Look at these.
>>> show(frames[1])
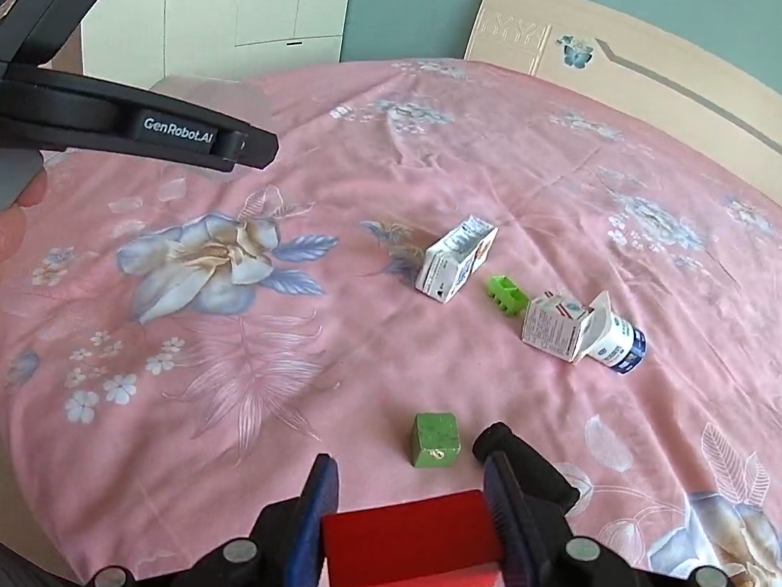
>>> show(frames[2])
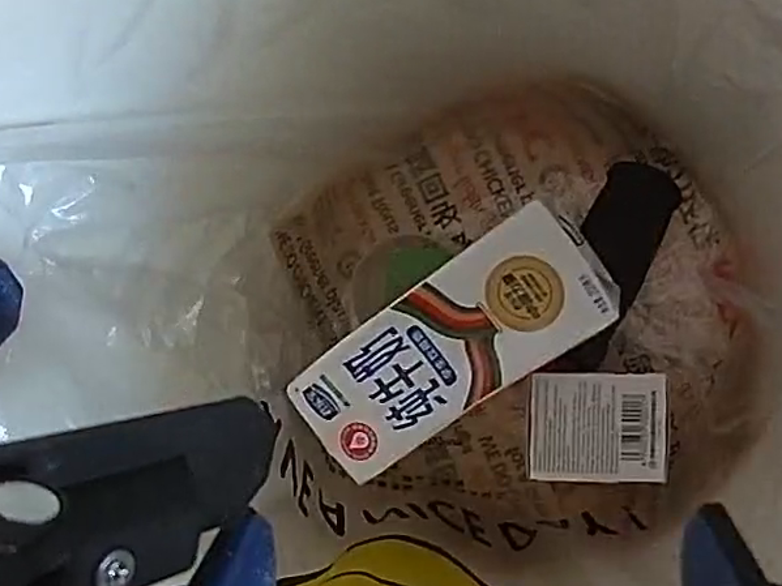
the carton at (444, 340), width 46 mm
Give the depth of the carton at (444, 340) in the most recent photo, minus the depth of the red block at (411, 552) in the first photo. 189 mm
